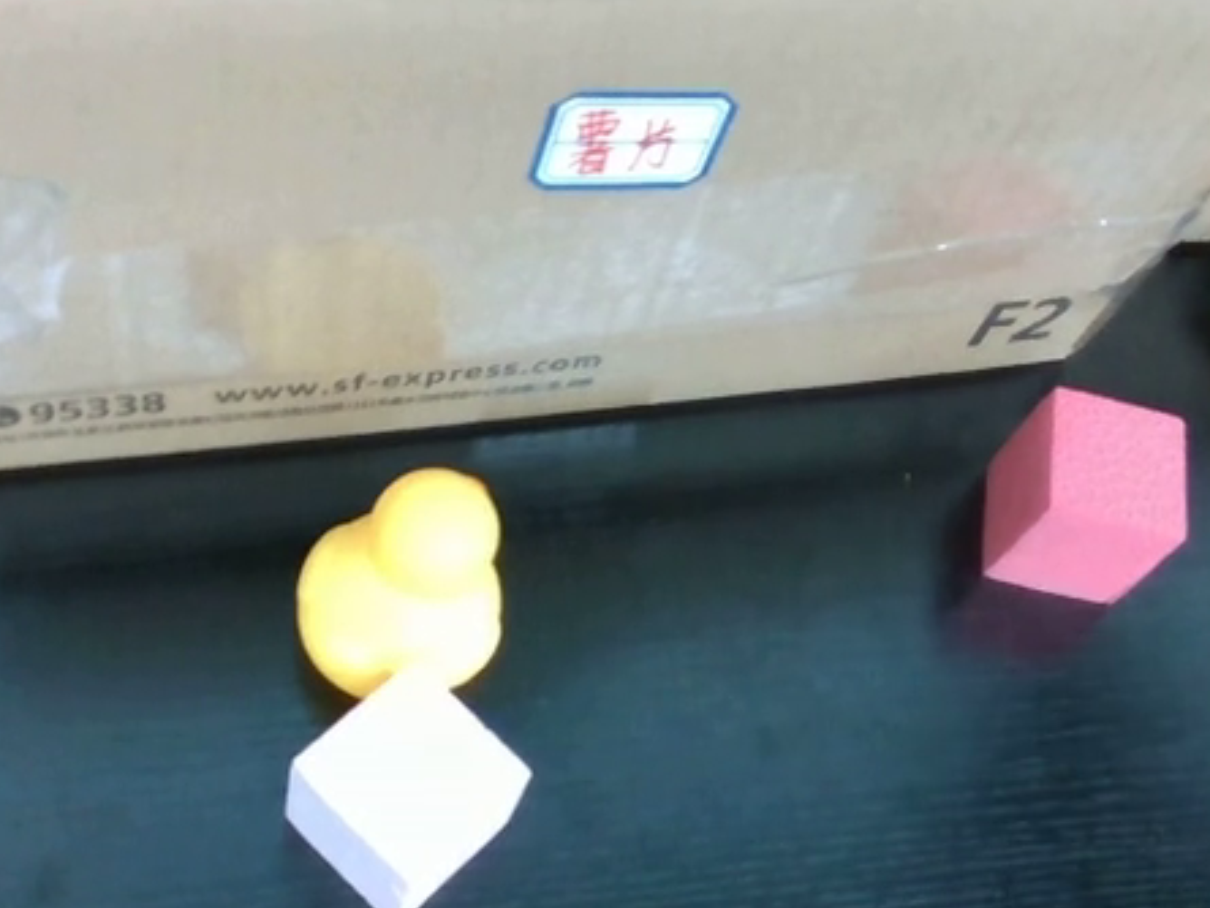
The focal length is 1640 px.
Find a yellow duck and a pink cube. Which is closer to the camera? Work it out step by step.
Yellow duck: at (401, 585), depth ≈ 37.0 cm
Pink cube: at (1089, 482), depth ≈ 41.8 cm
Comparison: 37.0 < 41.8
Answer: yellow duck
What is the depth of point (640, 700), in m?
0.41
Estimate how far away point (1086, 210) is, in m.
0.40
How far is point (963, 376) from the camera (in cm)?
46.9
